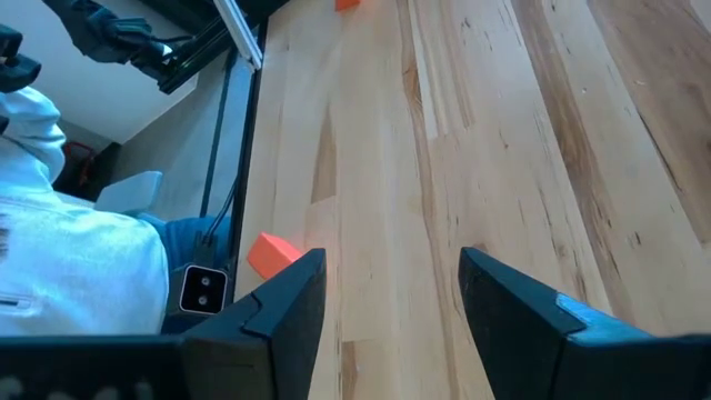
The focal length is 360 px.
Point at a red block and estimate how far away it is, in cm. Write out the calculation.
Position in the image: (272, 255)
Opposite edges: (258, 276), (284, 239)
Span in pixels = √((284 - 258)² + (276 - 239)²) = 45 px
Actual span ≈ 3.8 cm
Depth = focal length · actual span / span in pixels = 360 · 3.8 / 45 = 30.4 cm
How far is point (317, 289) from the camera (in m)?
0.089
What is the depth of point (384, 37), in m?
0.370
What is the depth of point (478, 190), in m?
0.252
